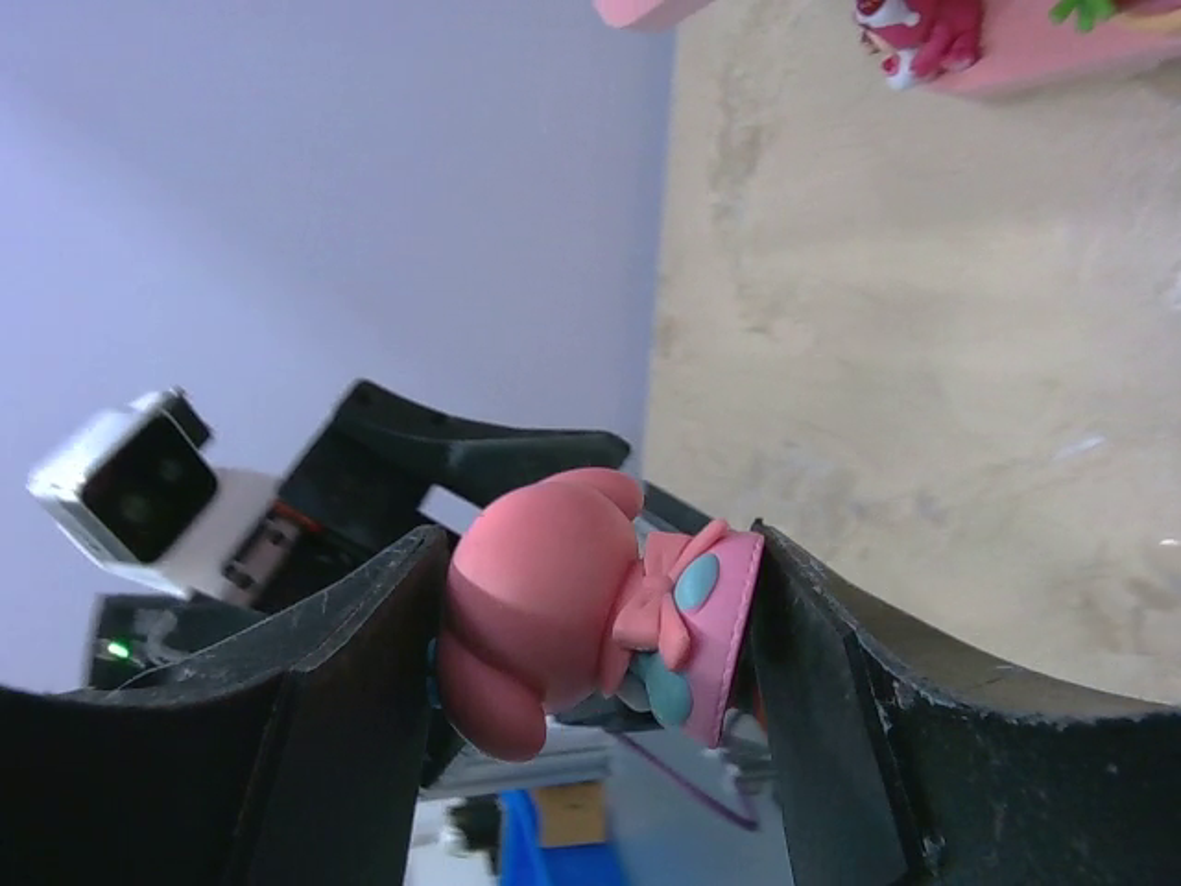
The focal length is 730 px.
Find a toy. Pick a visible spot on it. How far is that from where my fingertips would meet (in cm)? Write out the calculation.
Where the fingertips would meet: pixel (598, 541), depth ≈ 14.9 cm
Toy: pixel (929, 37), depth ≈ 32.0 cm
Ahead = object depth - fingertip depth = 32.0 - 14.9 = 17.1 cm
Right of the fingertips ≈ 14.6 cm
Down from the fingertips ≈ -20.4 cm
Total distance = √(ahead² + right² + down²) = √(17.1² + 14.6² + (-20.4)²) = 30.4 cm
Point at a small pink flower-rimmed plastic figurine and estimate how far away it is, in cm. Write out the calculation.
Location: (560, 617)
Edges: (447, 594), (740, 649)
Apparent size = √((740 - 447)² + (649 - 594)²) = 298 px
Physical size ≈ 4.9 cm
Depth = focal length · physical size / apparent size = 730 · 4.9 / 298 = 12.0 cm
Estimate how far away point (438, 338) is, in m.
0.710
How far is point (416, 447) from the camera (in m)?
0.274
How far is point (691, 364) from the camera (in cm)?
66.1
